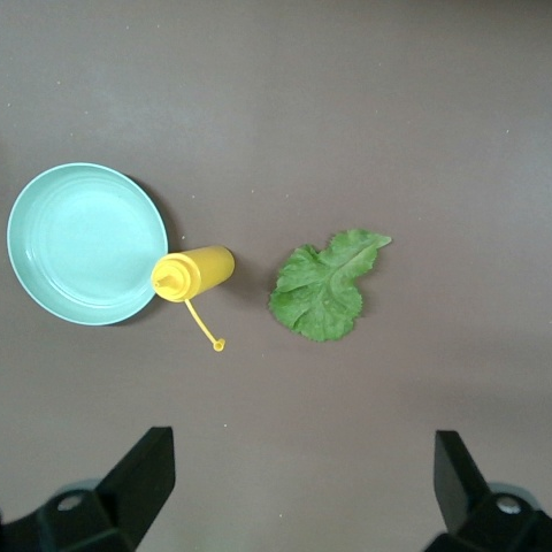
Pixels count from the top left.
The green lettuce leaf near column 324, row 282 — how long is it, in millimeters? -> Approximately 141 millimeters
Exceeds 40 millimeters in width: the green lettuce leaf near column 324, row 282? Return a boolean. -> True
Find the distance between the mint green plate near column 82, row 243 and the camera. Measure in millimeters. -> Approximately 558 millimeters
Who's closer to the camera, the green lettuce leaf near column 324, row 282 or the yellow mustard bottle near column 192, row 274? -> The yellow mustard bottle
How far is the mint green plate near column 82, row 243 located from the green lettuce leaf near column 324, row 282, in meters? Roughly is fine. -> Approximately 0.31 meters
